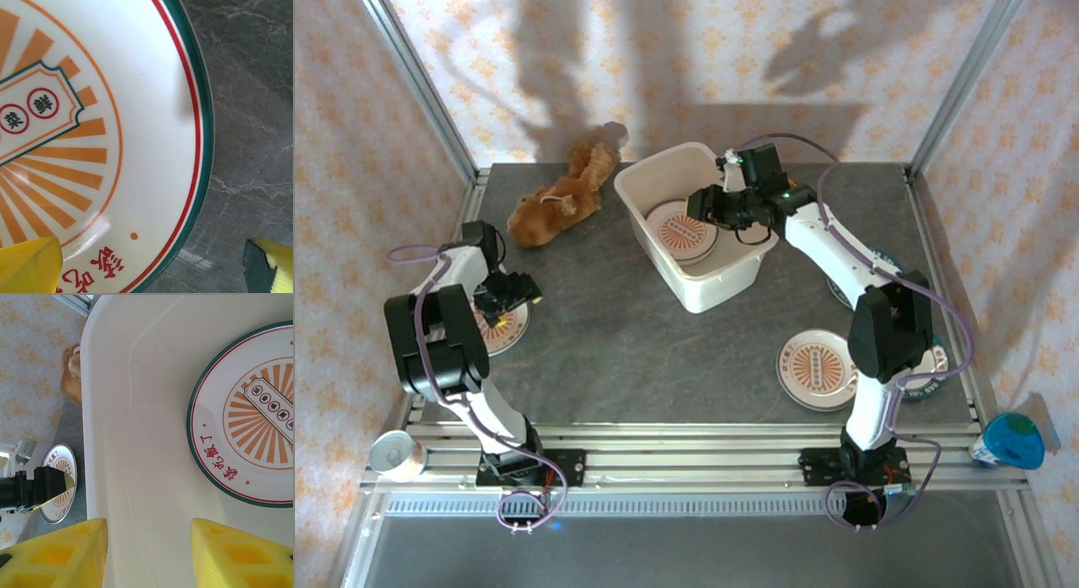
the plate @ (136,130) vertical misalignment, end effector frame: Up 3.8 centimetres.
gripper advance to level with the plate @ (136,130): 2.5 centimetres.
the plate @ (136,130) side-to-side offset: Left 0.5 centimetres.
